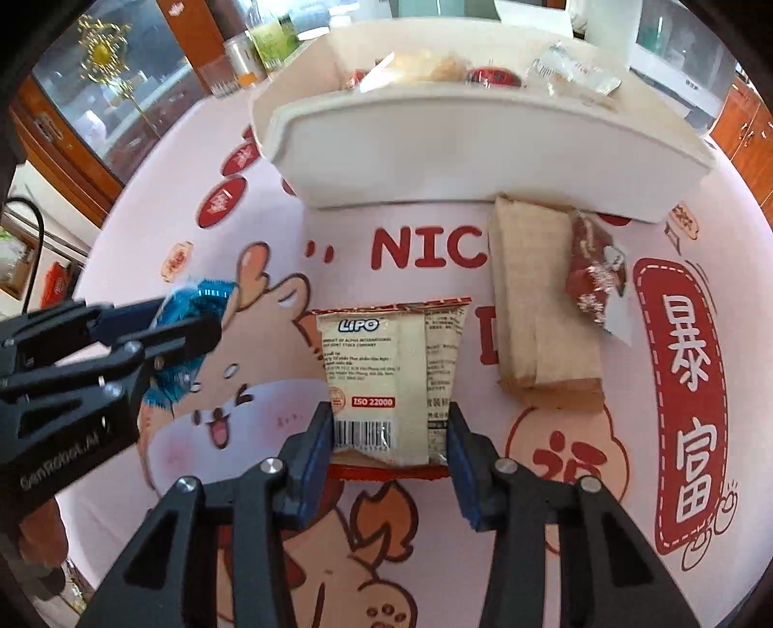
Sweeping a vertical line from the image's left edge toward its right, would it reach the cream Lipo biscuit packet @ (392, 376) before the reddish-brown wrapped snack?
yes
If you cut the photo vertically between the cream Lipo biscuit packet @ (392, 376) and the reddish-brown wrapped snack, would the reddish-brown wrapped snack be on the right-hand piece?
yes
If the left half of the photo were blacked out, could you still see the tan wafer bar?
yes
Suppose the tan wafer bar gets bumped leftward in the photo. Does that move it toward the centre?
yes
